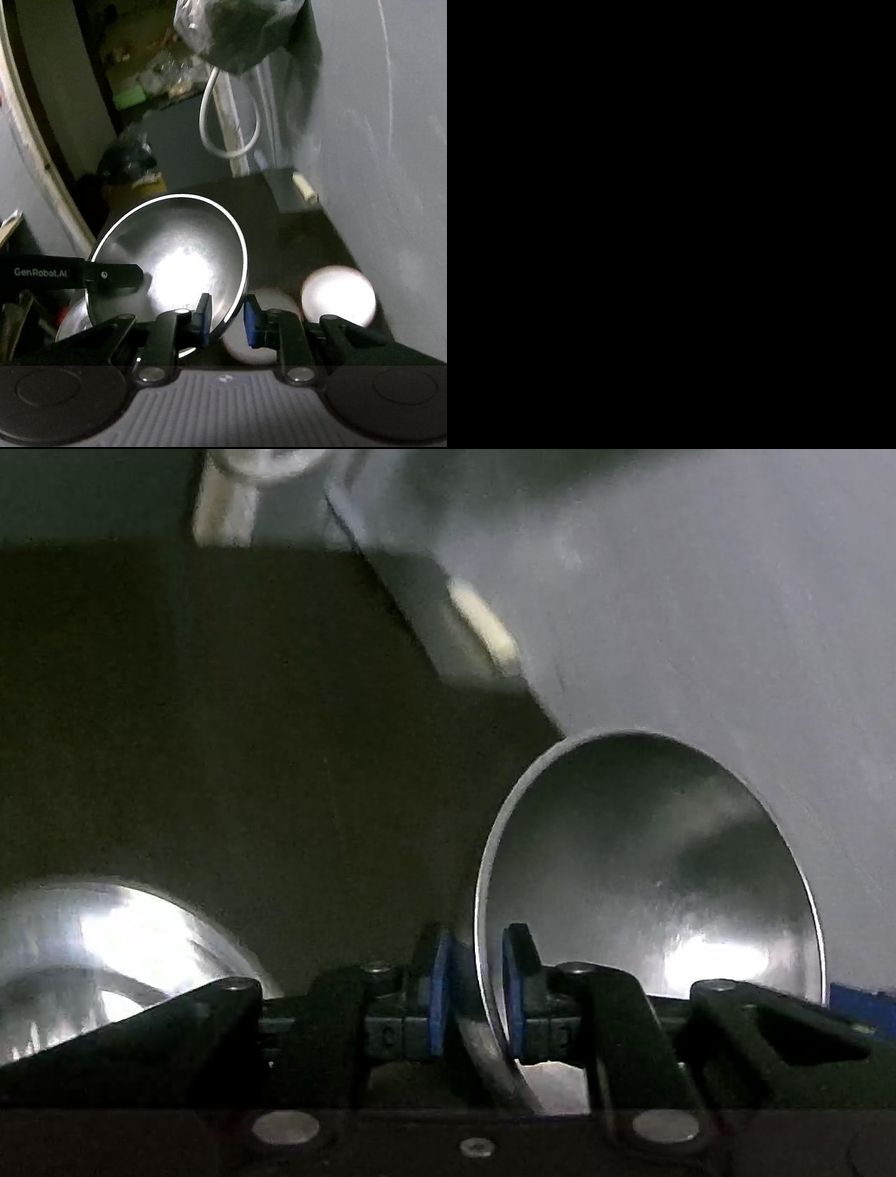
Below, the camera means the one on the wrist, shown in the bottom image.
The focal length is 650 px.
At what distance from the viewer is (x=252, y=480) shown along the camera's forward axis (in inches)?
22.55

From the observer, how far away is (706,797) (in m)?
0.179

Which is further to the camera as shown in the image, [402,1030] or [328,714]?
[328,714]

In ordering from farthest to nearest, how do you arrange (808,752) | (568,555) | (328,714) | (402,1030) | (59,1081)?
(568,555), (328,714), (808,752), (402,1030), (59,1081)

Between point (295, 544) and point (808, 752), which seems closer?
point (808, 752)

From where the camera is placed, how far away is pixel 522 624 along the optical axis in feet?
1.604

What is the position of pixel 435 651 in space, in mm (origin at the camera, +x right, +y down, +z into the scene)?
(-9, -118, 467)

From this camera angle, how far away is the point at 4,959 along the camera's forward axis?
7.87 inches

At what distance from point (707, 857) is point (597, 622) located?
0.287 m

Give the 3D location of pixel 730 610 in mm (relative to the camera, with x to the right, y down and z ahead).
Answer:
(166, -118, 342)

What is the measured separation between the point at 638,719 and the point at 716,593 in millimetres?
101

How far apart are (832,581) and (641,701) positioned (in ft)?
0.508

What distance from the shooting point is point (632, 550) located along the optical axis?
0.392 metres

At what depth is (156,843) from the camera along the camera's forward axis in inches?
11.24

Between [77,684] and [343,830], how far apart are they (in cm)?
17.8

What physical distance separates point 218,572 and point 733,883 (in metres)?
0.416

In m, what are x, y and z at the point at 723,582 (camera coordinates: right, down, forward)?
(0.163, -0.136, 0.343)

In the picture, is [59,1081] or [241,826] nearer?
[59,1081]

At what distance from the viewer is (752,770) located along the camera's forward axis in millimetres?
351

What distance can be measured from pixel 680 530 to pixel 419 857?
0.836 feet

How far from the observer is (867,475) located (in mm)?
251

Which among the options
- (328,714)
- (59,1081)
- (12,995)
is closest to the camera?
(59,1081)

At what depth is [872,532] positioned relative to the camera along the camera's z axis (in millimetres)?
259
